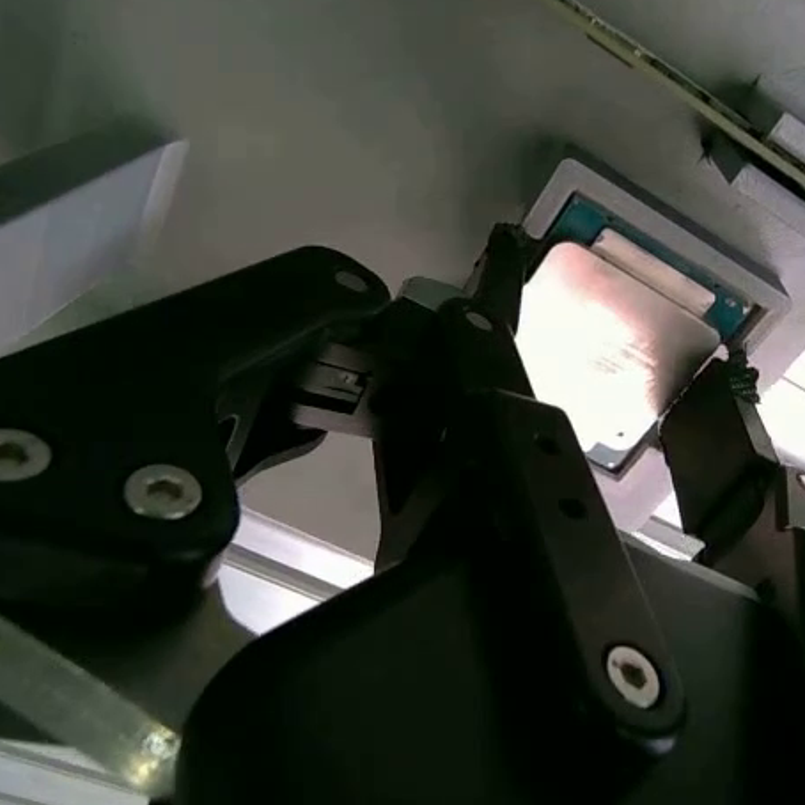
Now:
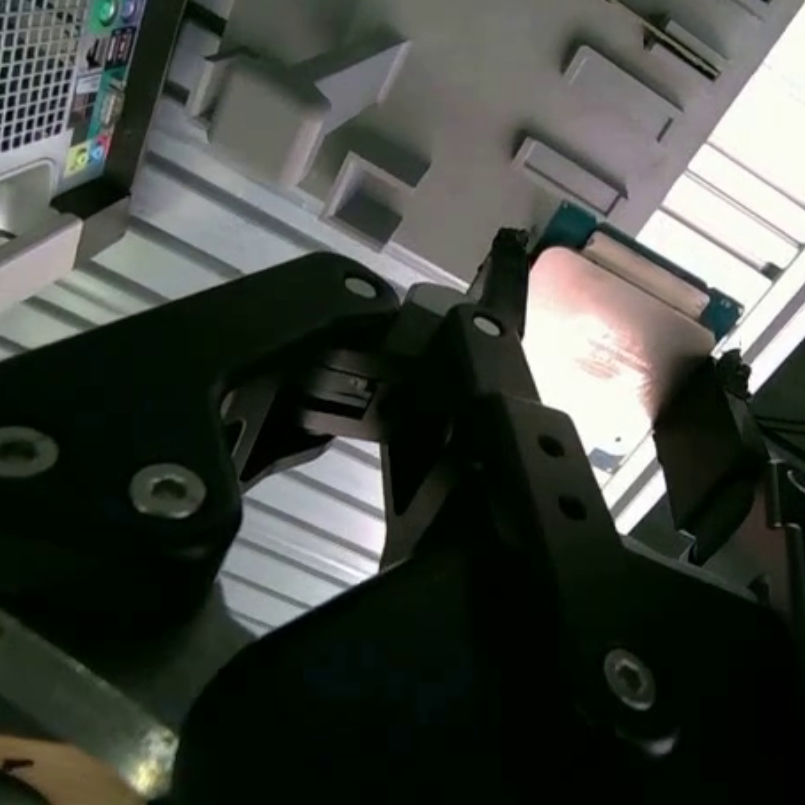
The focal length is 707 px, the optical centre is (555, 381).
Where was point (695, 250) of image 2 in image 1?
hidden
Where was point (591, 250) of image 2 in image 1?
moved
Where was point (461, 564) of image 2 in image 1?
on the gripper
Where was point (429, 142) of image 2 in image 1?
hidden
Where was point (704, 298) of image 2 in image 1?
moved
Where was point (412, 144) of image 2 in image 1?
hidden
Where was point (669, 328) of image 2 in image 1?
moved
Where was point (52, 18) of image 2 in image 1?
out of view
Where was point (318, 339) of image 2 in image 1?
on the gripper
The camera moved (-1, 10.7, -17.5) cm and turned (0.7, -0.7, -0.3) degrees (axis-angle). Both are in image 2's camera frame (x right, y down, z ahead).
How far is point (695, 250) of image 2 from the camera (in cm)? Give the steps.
Same point in image 1: hidden, so can't triangulate
Depth by eye ≈ 37.8 cm
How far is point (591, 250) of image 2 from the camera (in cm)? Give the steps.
Same point in image 1: it moved, so can't triangulate
Depth by eye ≈ 13.6 cm
